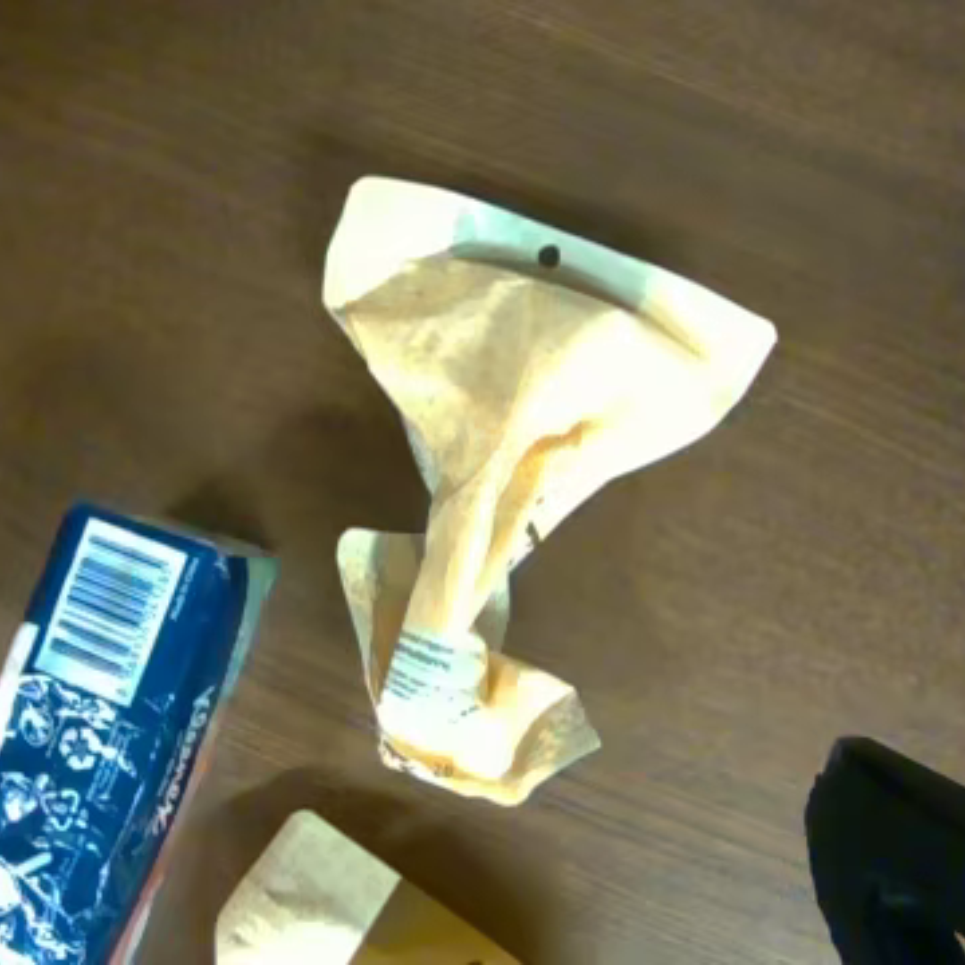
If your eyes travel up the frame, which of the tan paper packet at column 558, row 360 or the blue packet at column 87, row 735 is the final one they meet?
The tan paper packet.

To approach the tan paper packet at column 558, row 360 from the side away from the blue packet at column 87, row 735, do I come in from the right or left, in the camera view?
Right.

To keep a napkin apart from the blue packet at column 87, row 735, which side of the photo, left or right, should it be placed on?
Right.

